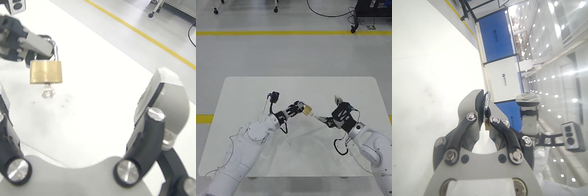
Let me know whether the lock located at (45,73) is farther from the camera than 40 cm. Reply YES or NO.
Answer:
NO.
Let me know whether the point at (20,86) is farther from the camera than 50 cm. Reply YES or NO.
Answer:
NO.
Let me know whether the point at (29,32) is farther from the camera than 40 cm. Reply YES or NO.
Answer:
NO.
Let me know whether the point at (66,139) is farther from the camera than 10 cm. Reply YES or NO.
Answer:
YES.
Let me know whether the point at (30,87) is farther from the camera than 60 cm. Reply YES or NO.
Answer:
NO.
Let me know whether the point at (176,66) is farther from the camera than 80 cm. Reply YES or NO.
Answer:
YES.
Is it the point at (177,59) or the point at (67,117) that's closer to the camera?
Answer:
The point at (67,117).
